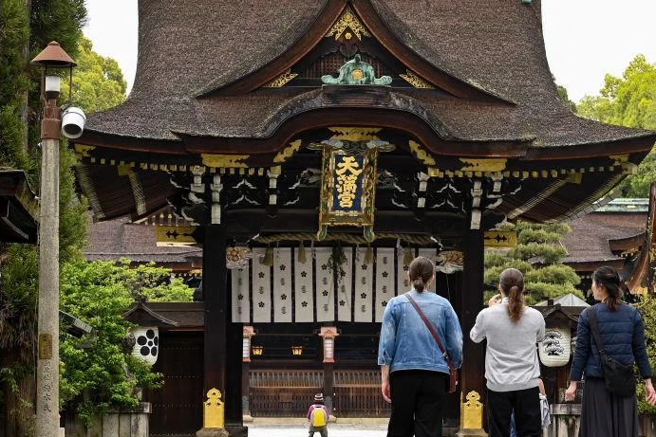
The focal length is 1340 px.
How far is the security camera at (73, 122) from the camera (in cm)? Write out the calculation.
Edges: (71, 105), (71, 139)
Physical span: about 28.0 cm
Apparent span = 139 - 105 = 34 px
Depth = focal length * physical span / apparent span = 1340 * 28.0 / 34 = 1103.5 cm
